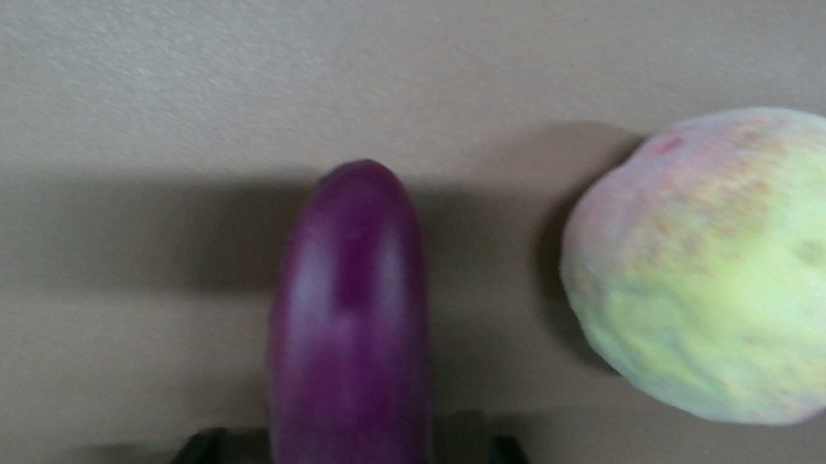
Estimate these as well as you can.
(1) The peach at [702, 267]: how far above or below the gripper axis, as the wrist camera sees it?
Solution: up 6.4 cm
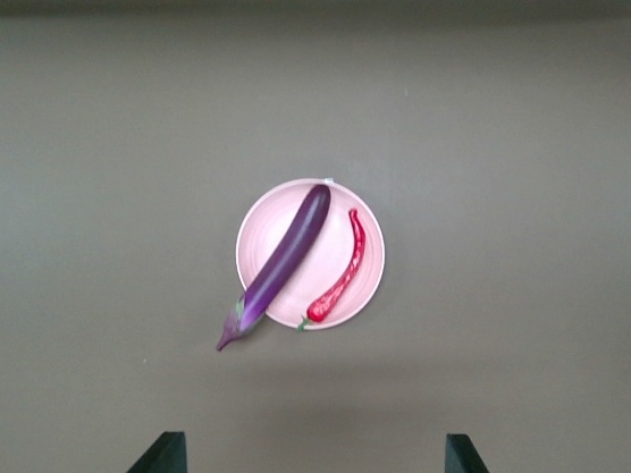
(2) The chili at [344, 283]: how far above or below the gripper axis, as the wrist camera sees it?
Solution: up 1.7 cm
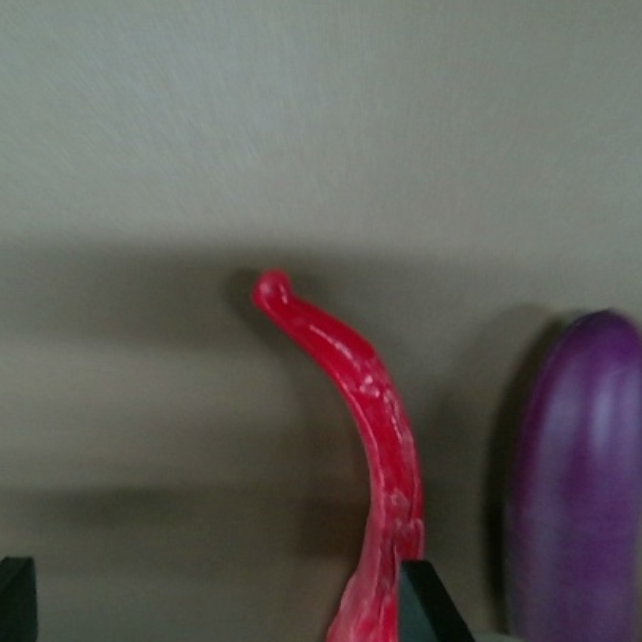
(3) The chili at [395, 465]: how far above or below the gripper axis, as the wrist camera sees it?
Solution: up 2.2 cm
